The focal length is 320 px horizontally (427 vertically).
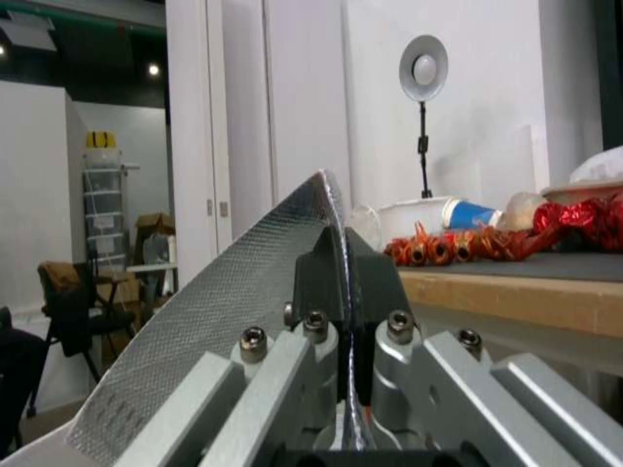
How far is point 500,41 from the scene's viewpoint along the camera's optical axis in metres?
0.909

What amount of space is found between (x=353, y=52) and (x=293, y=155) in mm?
509

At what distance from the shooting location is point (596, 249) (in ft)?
1.237

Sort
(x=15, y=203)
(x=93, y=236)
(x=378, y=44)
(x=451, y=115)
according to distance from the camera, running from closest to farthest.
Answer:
1. (x=451, y=115)
2. (x=378, y=44)
3. (x=15, y=203)
4. (x=93, y=236)

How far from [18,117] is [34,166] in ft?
1.200

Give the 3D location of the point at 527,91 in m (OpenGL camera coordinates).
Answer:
(0.576, 0.292, -0.847)

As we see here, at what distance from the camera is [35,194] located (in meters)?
3.008

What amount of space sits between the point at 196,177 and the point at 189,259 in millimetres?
274

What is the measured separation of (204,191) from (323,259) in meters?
1.149

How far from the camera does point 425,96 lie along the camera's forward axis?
829 mm

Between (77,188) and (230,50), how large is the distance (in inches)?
116.83

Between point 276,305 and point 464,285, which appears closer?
point 276,305

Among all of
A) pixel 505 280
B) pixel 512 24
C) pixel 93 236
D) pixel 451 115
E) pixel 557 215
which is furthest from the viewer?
pixel 93 236

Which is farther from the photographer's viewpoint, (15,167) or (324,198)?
(15,167)

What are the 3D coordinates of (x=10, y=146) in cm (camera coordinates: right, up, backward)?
(-284.9, 63.3, -294.0)

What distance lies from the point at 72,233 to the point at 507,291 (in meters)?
3.933

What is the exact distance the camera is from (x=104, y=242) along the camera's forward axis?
3.670m

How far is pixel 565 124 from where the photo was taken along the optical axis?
84.6 cm

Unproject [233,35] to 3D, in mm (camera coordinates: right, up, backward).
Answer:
(-356, 672, -1404)

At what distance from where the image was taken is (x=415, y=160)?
1.232 metres

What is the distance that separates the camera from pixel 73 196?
128.07 inches

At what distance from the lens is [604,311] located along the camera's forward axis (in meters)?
0.190

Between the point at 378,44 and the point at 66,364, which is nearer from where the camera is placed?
the point at 378,44
